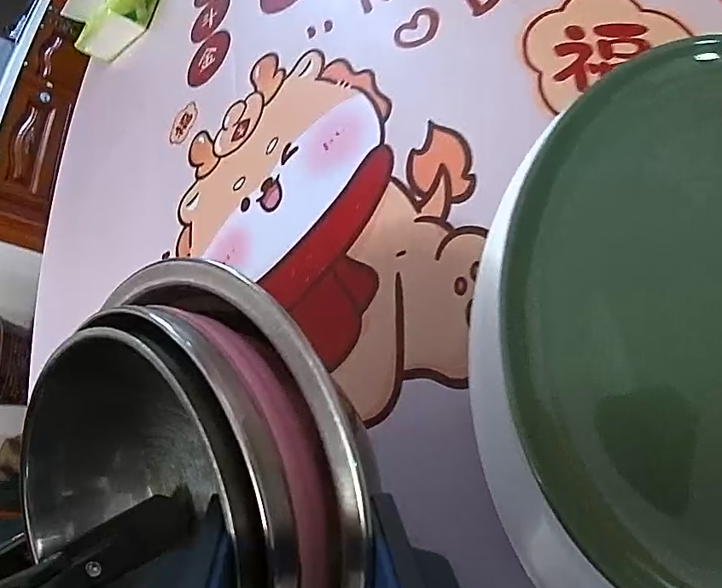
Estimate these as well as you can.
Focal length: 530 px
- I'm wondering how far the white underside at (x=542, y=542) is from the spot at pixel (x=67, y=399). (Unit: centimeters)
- 16.2 centimeters.
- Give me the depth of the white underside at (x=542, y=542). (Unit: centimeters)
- 14.4 centimeters.
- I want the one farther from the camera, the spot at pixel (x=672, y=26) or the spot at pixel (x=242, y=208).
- The spot at pixel (x=242, y=208).
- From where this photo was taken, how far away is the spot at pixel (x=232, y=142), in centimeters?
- 34.0 centimeters.
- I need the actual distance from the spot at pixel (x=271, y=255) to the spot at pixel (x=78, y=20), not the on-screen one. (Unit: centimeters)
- 48.9 centimeters.
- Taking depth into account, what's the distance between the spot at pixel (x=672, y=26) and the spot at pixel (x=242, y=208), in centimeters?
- 25.8 centimeters.
